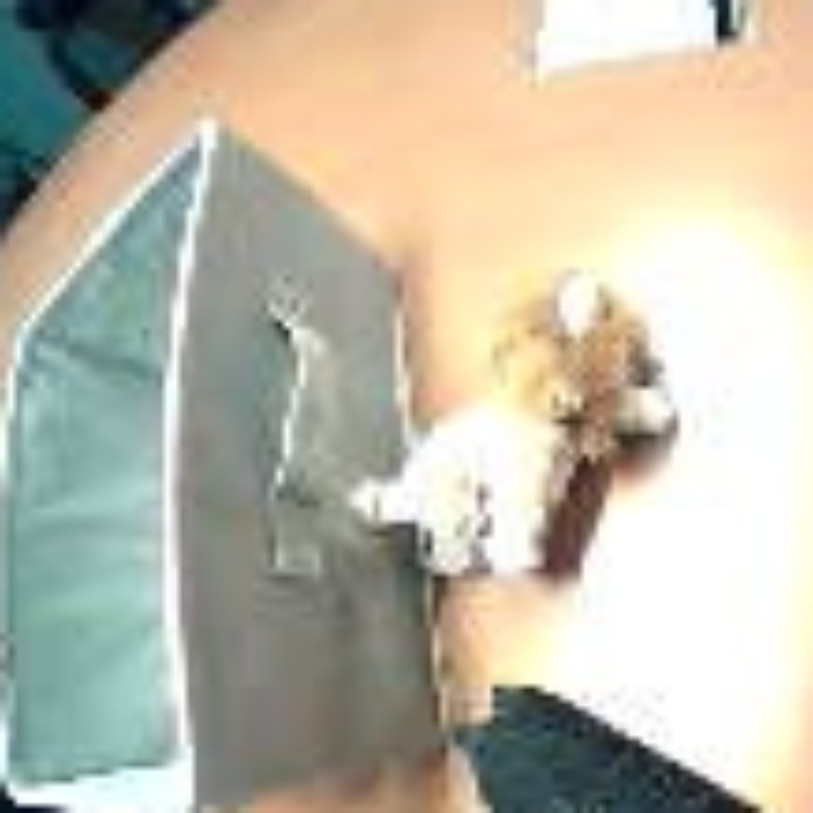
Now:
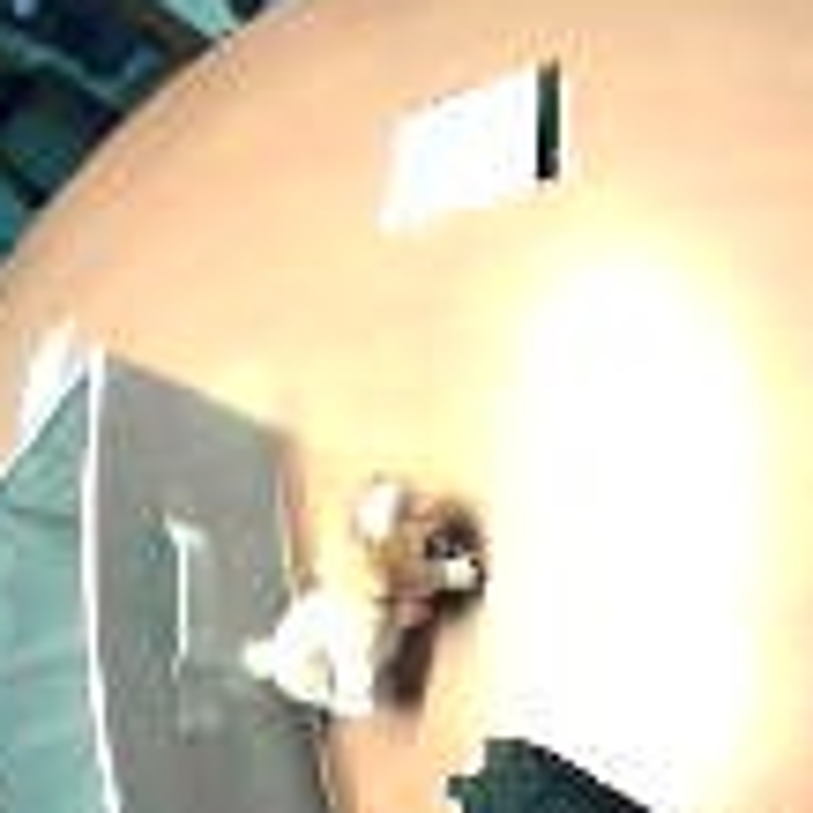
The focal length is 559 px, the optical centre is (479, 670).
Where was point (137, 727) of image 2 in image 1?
[219, 562]
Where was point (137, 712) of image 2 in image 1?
[221, 542]
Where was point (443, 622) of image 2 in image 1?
[616, 473]
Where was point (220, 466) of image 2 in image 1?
[340, 278]
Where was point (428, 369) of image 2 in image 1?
[599, 199]
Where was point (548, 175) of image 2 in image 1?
[727, 35]
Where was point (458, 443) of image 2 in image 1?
[640, 275]
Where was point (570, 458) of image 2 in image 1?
[784, 299]
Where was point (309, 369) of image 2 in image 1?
[441, 202]
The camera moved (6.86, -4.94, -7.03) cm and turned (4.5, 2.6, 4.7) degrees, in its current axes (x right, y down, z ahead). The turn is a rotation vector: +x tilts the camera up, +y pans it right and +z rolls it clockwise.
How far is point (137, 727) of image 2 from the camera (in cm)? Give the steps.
Match in image 1: (219, 562)
Lens distortion: too large to triangulate
Depth ≈ 25.8 cm
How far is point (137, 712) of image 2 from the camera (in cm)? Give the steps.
Match in image 1: (221, 542)
Lens distortion: too large to triangulate
Depth ≈ 26.1 cm
